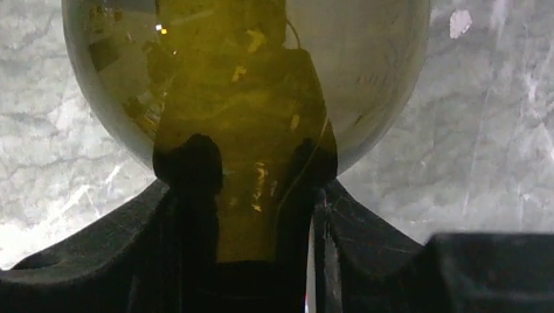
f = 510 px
From the viewpoint of this photo, the surface at x=444, y=113 is 19 cm away.
The z-distance from the camera to the surface at x=53, y=104 is 19 cm.
Between the surface at x=444, y=111 and the surface at x=188, y=101, the one that lies farther from the camera is the surface at x=444, y=111.
The estimated distance from the surface at x=345, y=92 to the surface at x=444, y=111 is 12 cm.
Relative to the camera, the surface at x=533, y=57 sits at a depth of 19 cm.
